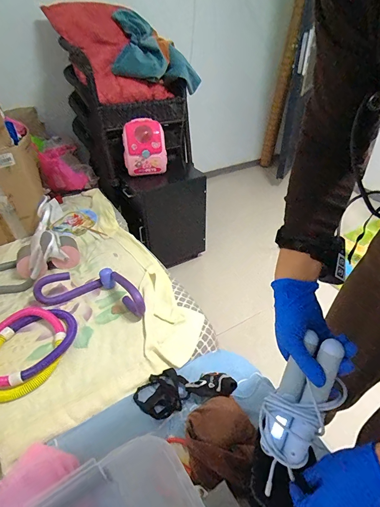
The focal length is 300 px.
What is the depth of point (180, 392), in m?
0.773
